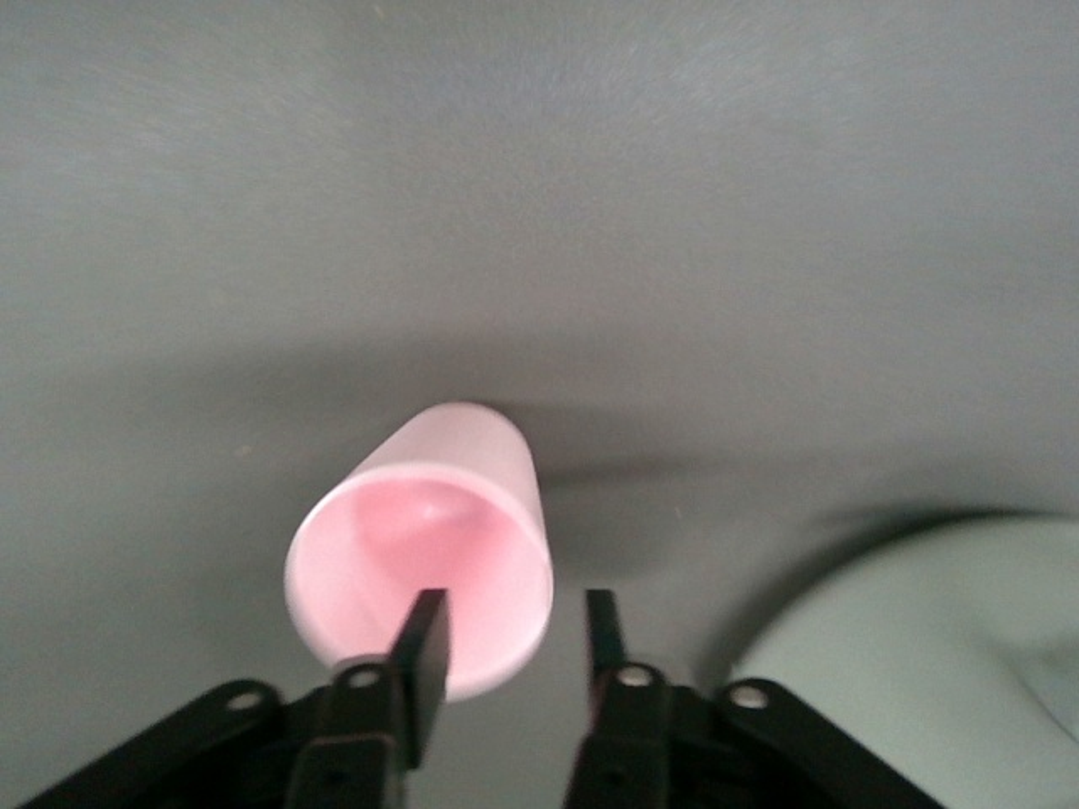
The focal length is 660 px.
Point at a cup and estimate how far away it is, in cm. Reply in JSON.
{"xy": [440, 506], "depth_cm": 25.0}
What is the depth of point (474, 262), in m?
0.238
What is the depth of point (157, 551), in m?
0.278
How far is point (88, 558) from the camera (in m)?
0.279
